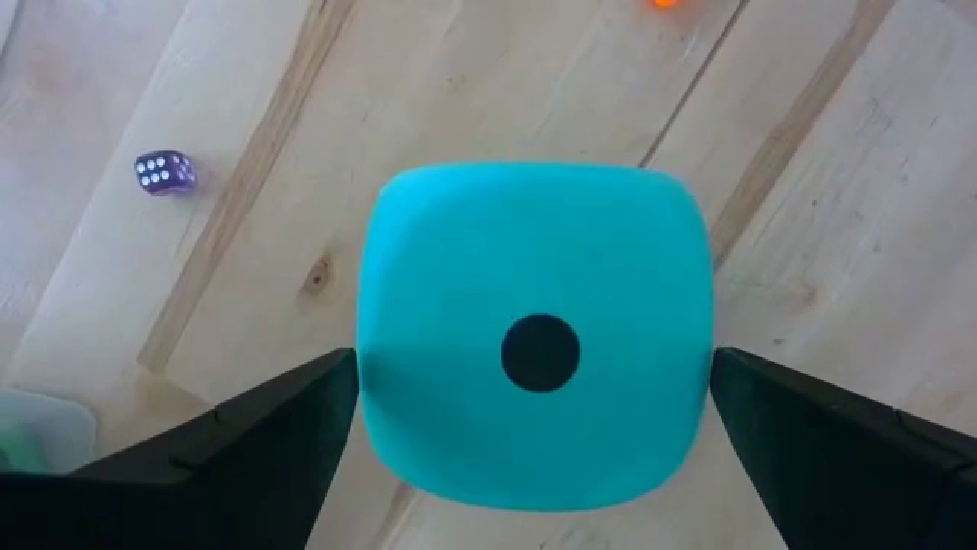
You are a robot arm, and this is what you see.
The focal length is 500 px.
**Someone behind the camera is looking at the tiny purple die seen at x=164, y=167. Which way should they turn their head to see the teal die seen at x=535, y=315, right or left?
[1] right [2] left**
[1]

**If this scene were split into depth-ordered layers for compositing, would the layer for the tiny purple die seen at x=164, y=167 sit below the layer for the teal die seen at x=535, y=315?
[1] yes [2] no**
[1]

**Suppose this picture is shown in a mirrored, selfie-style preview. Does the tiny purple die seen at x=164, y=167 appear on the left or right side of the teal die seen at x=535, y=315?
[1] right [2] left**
[1]

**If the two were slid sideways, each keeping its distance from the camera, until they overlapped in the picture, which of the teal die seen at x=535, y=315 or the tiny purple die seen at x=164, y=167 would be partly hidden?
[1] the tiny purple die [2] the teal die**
[1]

